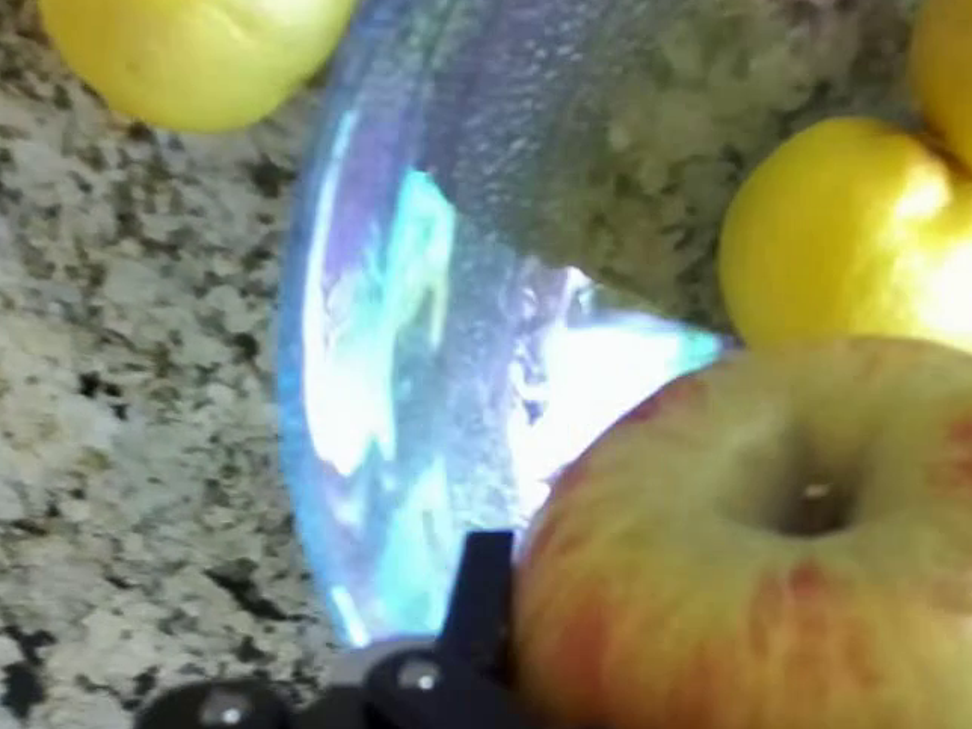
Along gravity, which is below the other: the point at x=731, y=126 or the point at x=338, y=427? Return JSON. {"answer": "point at x=731, y=126"}
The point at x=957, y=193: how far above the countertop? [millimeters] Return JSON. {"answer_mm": 52}
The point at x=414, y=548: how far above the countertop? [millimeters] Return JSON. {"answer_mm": 84}
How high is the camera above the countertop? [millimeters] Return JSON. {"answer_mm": 283}
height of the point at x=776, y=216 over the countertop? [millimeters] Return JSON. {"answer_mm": 49}
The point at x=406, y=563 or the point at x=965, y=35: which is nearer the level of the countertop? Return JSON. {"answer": "point at x=965, y=35"}
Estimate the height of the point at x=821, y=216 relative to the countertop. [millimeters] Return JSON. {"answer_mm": 55}
